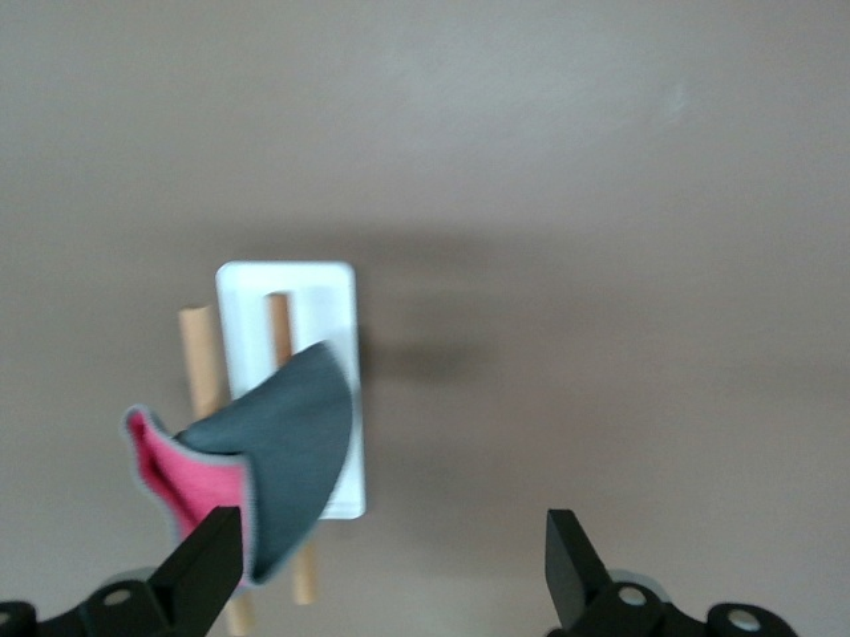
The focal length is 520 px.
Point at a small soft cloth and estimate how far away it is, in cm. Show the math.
Position in the image: (267, 457)
Opposite edges: (166, 506), (348, 444)
Size in the image = sqrt((348 - 166)**2 + (506 - 444)**2) = 192 px
Actual size ~ 12.1 cm
Distance = focal length * actual size / size in the image = 520 * 12.1 / 192 = 32.8 cm
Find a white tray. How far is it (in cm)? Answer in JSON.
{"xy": [320, 285], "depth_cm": 40.9}
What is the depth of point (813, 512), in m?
0.48
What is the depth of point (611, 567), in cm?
49.9
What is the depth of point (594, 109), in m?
0.37
